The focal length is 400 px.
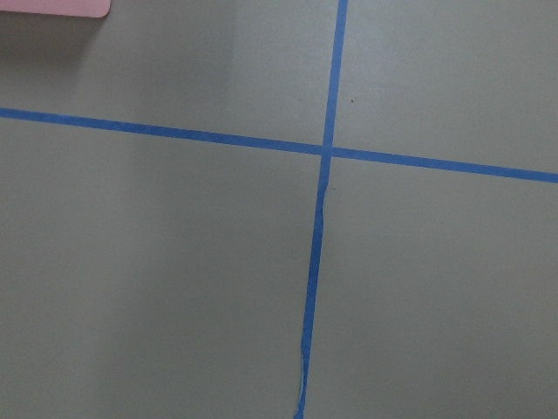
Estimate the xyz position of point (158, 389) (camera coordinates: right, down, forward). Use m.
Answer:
(-0.113, 0.169, 0.374)

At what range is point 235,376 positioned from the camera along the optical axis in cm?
37.8

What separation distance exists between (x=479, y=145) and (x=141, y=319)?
381mm

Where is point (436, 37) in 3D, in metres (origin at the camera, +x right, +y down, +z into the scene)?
(0.169, -0.183, 0.431)

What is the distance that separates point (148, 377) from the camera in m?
0.375

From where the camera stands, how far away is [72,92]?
40.8cm

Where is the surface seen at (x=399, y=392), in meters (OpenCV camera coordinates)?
(0.115, 0.175, 0.382)

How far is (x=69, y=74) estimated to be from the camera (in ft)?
1.347

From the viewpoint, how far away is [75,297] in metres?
0.382

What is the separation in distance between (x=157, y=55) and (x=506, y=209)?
1.285 feet

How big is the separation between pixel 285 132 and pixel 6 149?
27.8 cm

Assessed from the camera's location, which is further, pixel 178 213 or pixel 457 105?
pixel 457 105

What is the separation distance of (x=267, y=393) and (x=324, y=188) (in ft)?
0.667

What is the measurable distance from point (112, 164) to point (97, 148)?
2.2cm

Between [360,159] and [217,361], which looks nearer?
[217,361]

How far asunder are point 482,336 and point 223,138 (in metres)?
0.322

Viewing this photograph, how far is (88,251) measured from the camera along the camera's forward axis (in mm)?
388

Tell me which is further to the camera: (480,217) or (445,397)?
(480,217)

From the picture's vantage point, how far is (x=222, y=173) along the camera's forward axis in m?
0.403

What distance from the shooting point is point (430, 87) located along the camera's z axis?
423mm

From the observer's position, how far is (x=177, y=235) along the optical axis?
394 mm
